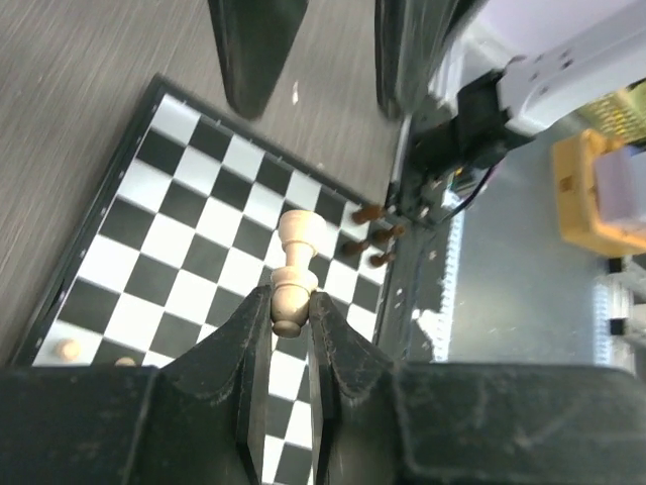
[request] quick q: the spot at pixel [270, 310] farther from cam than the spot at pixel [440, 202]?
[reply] no
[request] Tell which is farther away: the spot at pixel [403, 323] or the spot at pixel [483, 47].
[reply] The spot at pixel [483, 47].
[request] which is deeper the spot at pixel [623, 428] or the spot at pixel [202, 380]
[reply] It would be the spot at pixel [202, 380].
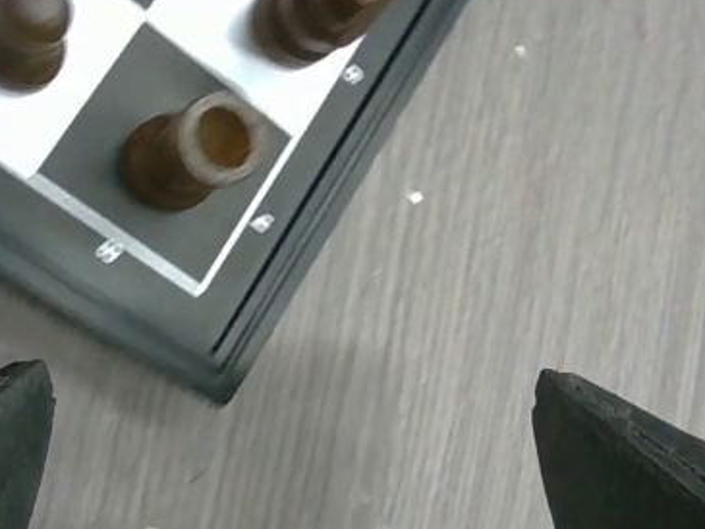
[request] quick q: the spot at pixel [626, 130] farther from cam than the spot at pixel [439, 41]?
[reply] yes
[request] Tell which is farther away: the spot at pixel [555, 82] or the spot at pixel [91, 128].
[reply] The spot at pixel [555, 82].
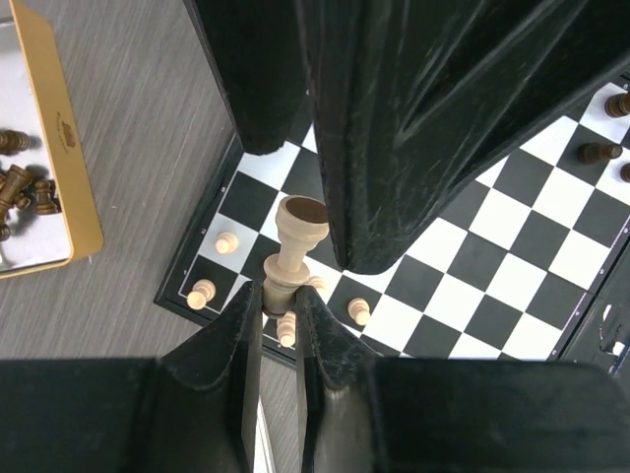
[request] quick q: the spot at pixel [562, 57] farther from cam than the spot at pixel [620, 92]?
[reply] no
